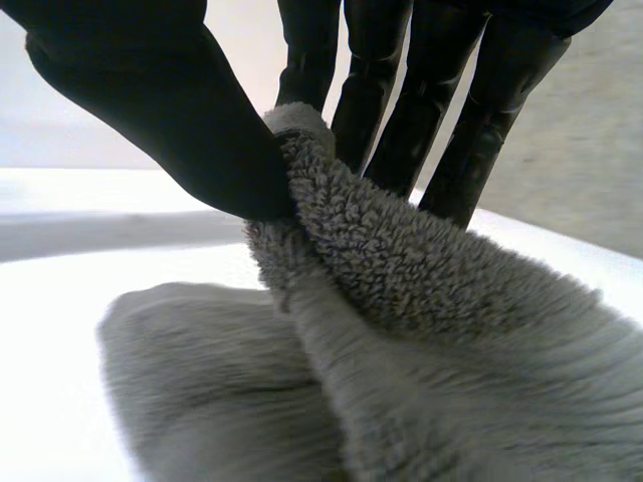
[request] What's the depth of the point at (618, 182) in this frame (mm)?
[reply] Roughly 552 mm from the viewpoint.
[request] is the point at (640, 224) further away than 1000 mm from cam
(yes/no)
[reply] No.
[request] how far is the point at (563, 100) from the point at (618, 182) in real life
(Unit: mm)
[reply] Looks like 146 mm.
[request] Find the distance between the point at (492, 208) and the camera. (Unit: mm)
[reply] Maybe 693 mm.
[request] Depth reading at the point at (626, 127) (mm)?
[reply] Looks like 540 mm.
[request] Say the depth of the point at (614, 63). (Unit: mm)
[reply] Roughly 544 mm from the viewpoint.
[request] Distance, the point at (492, 208) to the point at (626, 127) (mm)?
[reply] 218 mm or so.
